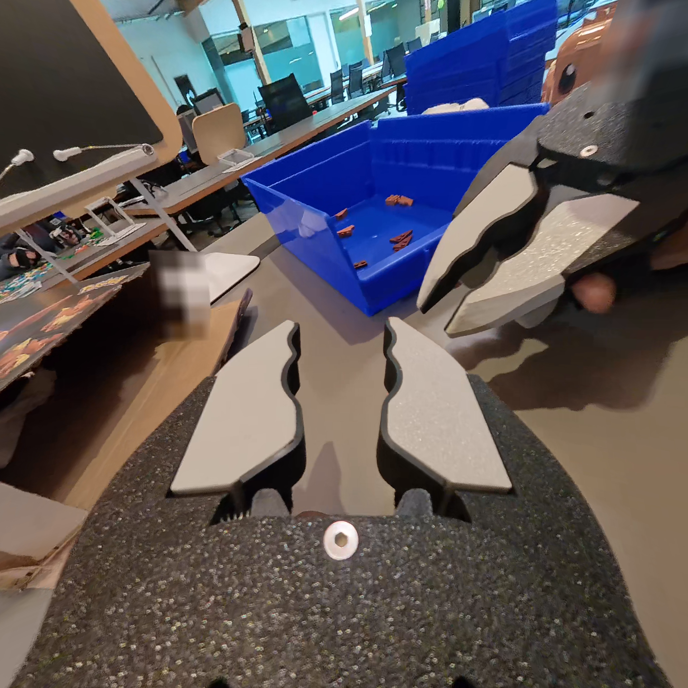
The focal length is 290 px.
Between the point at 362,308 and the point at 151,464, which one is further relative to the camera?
the point at 362,308

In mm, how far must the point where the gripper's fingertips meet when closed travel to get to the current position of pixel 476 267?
105

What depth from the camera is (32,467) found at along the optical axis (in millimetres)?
244

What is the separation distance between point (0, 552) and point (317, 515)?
0.576 ft

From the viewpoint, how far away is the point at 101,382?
0.306 m

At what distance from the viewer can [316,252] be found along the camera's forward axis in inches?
11.02

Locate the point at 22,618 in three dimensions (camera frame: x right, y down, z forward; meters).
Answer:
(-0.180, 0.153, 0.161)

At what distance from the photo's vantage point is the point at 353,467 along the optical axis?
172mm

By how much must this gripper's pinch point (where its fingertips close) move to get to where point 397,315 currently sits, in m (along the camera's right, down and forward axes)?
(0.049, -0.016, 0.115)

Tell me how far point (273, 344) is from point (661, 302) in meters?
0.255

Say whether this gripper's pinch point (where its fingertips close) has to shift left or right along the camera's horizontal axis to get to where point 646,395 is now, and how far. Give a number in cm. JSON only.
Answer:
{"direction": "right", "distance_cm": 16.4}

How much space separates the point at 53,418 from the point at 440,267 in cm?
38.1

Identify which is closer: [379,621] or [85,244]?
[379,621]

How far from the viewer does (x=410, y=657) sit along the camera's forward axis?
3.8 cm

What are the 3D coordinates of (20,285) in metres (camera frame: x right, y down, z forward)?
(-1.458, -0.264, 1.303)

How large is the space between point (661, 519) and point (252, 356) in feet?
0.589

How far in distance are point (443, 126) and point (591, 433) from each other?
0.332 meters

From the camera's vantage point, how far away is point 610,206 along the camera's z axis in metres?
0.126

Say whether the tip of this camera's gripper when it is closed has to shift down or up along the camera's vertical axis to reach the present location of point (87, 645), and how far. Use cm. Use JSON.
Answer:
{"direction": "down", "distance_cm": 5.0}

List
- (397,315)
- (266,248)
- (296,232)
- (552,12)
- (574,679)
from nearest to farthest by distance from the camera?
(574,679), (397,315), (296,232), (266,248), (552,12)

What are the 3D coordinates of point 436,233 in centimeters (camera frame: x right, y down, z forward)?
(7.7, -9.2, 23.9)

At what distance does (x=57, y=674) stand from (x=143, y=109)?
53.6cm

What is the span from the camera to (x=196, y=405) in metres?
0.082

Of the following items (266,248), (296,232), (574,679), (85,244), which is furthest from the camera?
(85,244)

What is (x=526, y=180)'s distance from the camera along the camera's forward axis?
15.4 cm

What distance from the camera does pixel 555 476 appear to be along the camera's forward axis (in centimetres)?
6.3

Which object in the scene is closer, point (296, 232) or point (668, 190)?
point (668, 190)
